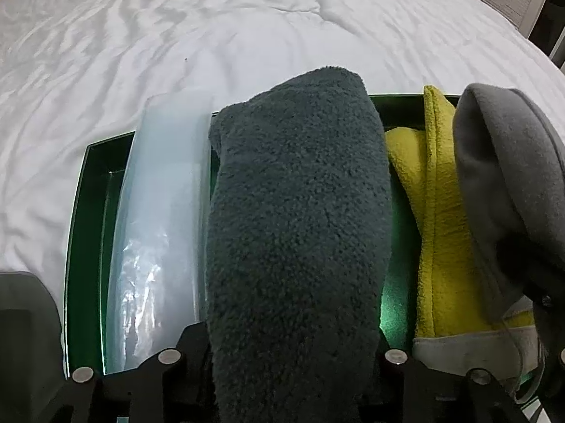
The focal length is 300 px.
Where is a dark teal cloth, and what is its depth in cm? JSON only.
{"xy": [303, 208], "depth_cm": 7.5}
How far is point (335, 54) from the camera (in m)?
0.23
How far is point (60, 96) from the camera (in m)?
0.22
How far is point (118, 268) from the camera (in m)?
0.12
